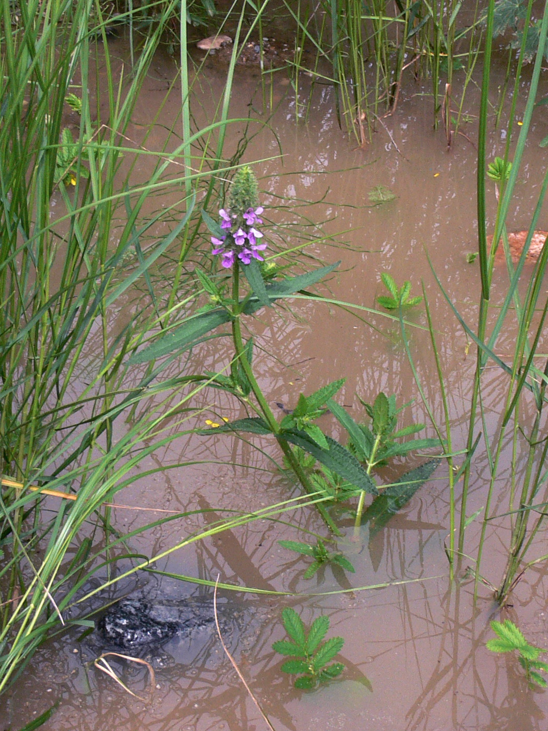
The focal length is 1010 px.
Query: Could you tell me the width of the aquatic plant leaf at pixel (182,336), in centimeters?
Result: About 1.9 cm.
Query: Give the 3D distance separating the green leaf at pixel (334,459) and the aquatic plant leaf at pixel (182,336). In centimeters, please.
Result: My estimate is 16.6 cm.
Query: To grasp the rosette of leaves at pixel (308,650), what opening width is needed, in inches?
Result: Around 2.7 in, I'd say.
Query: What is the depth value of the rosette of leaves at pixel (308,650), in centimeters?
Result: 82.9 cm from the camera.
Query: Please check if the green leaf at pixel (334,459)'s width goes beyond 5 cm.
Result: nope
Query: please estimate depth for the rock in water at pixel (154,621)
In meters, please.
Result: The depth is 0.868 m.
